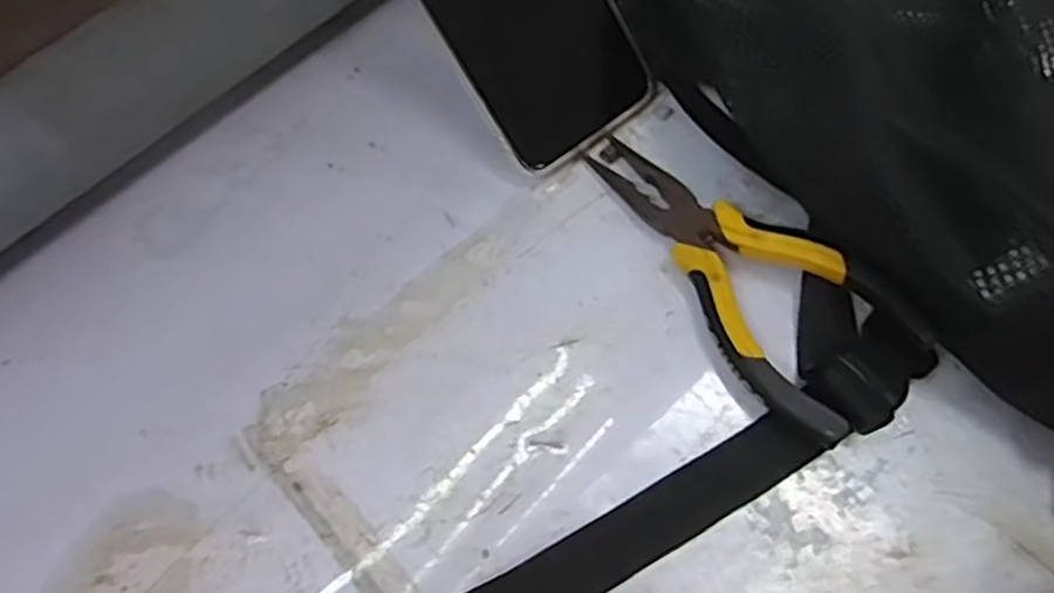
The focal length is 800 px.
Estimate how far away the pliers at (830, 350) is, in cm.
32.8
